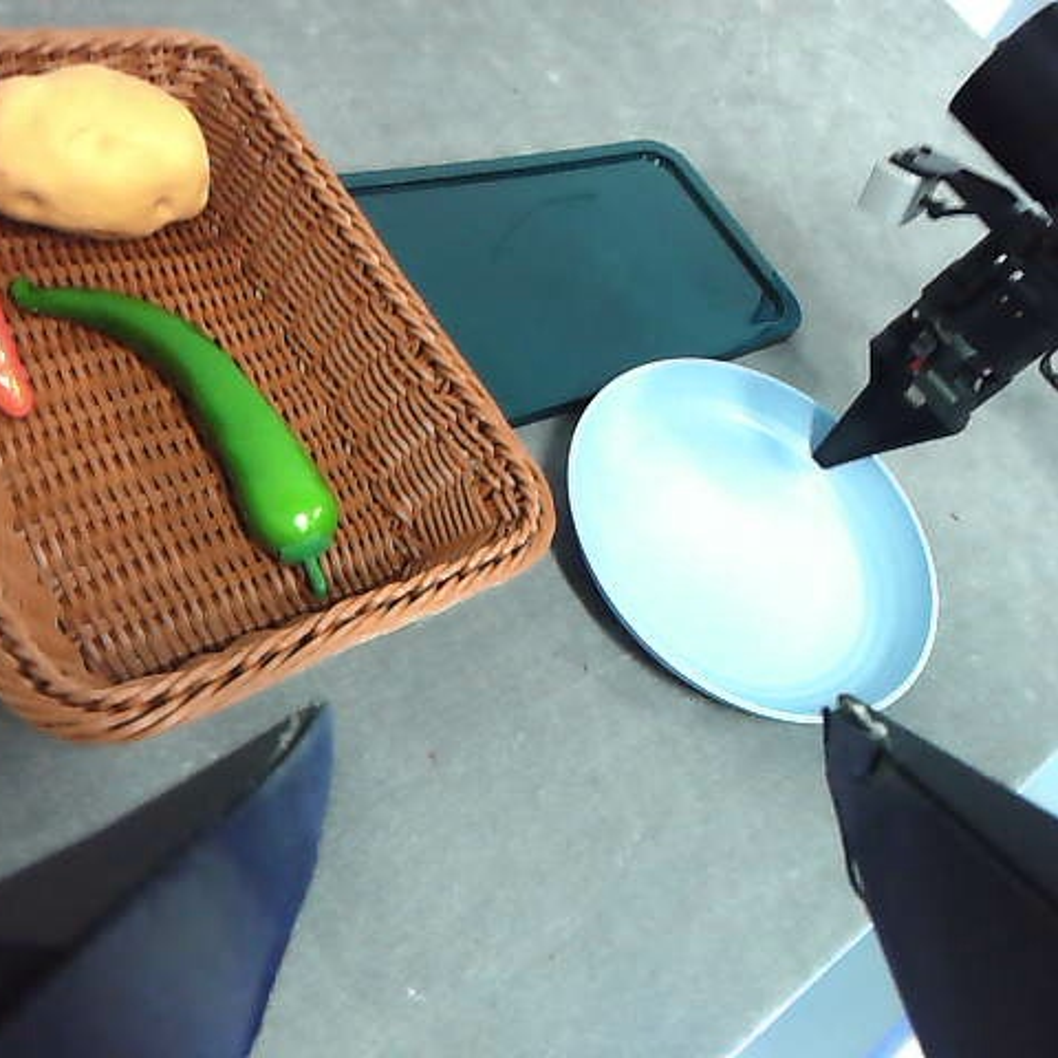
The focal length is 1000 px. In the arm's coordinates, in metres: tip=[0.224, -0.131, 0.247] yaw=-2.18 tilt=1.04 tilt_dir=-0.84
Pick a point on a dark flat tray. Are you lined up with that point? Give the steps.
Dark flat tray: pixel (558, 267)
Going straight down, the gripper lands at: (311, 1047)
Error right in the image ≈ 0.072 m
Error up in the image ≈ 0.382 m
Image right, in the arm's axes = (cos(yaw), sin(yaw)) = (cos(-2.18), sin(-2.18)) = (-0.572, -0.820)
Image up, in the arm's axes = (-sin(yaw), cos(yaw)) = (0.820, -0.572)
Move = error right × image right + error up × image up = 0.072 × (-0.572, -0.820) + 0.382 × (0.820, -0.572) = (0.272, -0.278) m
Target = tip + move = (0.224, -0.131) + (0.272, -0.278) = (0.496, -0.409) m
Distance to move = √(0.272² + (-0.278)²) = 0.389 m
Lined up (within 0.02 m)? 0.389 ≥ 0.02, so no
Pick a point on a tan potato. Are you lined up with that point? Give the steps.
Tan potato: pixel (87, 150)
Going straight down, the gripper lands at: (311, 1047)
Error right in the image ≈ -0.141 m
Error up in the image ≈ 0.295 m
Image right, in the arm's axes = (cos(yaw), sin(yaw)) = (cos(-2.18), sin(-2.18)) = (-0.572, -0.820)
Image up, in the arm's axes = (-sin(yaw), cos(yaw)) = (0.820, -0.572)
Move = error right × image right + error up × image up = -0.141 × (-0.572, -0.820) + 0.295 × (0.820, -0.572) = (0.323, -0.053) m
Target = tip + move = (0.224, -0.131) + (0.323, -0.053) = (0.547, -0.184) m
Distance to move = √(0.323² + (-0.053)²) = 0.327 m
Lined up (within 0.02 m)? 0.327 ≥ 0.02, so no
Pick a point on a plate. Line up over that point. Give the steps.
Plate: pixel (743, 543)
Going straight down, the gripper lands at: (311, 1047)
Error right in the image ≈ 0.174 m
Error up in the image ≈ 0.231 m
Image right, in the arm's axes = (cos(yaw), sin(yaw)) = (cos(-2.18), sin(-2.18)) = (-0.572, -0.820)
Image up, in the arm's axes = (-sin(yaw), cos(yaw)) = (0.820, -0.572)
Move = error right × image right + error up × image up = 0.174 × (-0.572, -0.820) + 0.231 × (0.820, -0.572) = (0.090, -0.275) m
Target = tip + move = (0.224, -0.131) + (0.090, -0.275) = (0.314, -0.406) m
Distance to move = √(0.090² + (-0.275)²) = 0.289 m
Already lined up (within 0.02 m)? 0.289 ≥ 0.02, so no
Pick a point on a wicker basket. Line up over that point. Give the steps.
Wicker basket: pixel (505, 530)
Going straight down, the gripper lands at: (311, 1047)
Error right in the image ≈ 0.037 m
Error up in the image ≈ 0.166 m
Image right, in the arm's axes = (cos(yaw), sin(yaw)) = (cos(-2.18), sin(-2.18)) = (-0.572, -0.820)
Image up, in the arm's axes = (-sin(yaw), cos(yaw)) = (0.820, -0.572)
Move = error right × image right + error up × image up = 0.037 × (-0.572, -0.820) + 0.166 × (0.820, -0.572) = (0.115, -0.125) m
Target = tip + move = (0.224, -0.131) + (0.115, -0.125) = (0.339, -0.256) m
Distance to move = √(0.115² + (-0.125)²) = 0.170 m
Already lined up (within 0.02 m)? 0.170 ≥ 0.02, so no
